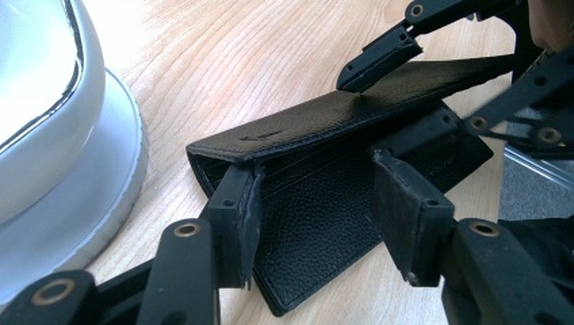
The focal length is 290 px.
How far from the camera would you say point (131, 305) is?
6.2 centimetres

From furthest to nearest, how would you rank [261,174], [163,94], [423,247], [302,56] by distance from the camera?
[302,56]
[163,94]
[261,174]
[423,247]

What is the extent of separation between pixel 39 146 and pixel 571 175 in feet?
5.46

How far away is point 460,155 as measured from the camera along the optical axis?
0.684 feet

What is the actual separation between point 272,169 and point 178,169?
5.5cm

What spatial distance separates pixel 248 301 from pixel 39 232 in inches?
3.89

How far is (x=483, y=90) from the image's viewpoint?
0.876 feet

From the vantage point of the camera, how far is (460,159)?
20.7 centimetres

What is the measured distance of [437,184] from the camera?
19.4cm

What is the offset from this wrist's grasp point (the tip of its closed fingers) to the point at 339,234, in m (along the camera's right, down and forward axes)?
(0.019, 0.032, 0.048)

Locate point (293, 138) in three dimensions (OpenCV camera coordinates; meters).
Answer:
(0.002, -0.008, 0.097)

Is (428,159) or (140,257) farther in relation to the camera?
(428,159)

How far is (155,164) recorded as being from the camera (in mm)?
170

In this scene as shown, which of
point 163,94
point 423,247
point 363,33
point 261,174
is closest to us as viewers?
point 423,247

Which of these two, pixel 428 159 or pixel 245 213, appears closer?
pixel 245 213

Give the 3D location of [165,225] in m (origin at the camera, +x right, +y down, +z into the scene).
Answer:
(-0.064, 0.033, 0.153)

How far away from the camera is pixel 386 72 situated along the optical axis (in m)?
0.14

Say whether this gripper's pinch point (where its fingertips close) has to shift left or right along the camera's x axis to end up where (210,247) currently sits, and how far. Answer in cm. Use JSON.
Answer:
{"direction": "left", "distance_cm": 2.6}

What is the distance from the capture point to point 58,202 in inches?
5.41

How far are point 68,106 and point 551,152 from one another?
0.573 ft

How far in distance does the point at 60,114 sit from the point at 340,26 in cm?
24.6

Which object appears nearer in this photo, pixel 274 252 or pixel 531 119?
pixel 531 119

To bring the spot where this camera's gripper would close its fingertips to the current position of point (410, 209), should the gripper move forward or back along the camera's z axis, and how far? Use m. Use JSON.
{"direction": "back", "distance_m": 0.038}

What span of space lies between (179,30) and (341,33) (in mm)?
143

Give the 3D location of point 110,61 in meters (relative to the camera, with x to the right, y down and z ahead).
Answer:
(-0.123, -0.070, 0.202)

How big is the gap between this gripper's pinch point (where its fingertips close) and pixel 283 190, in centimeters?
5.5

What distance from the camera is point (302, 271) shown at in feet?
0.46
